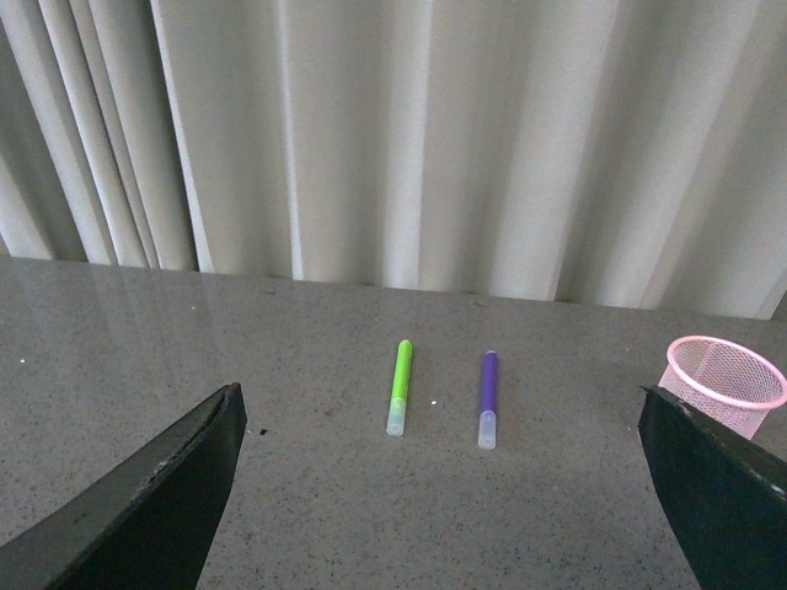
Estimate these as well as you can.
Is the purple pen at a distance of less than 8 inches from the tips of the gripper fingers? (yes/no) no
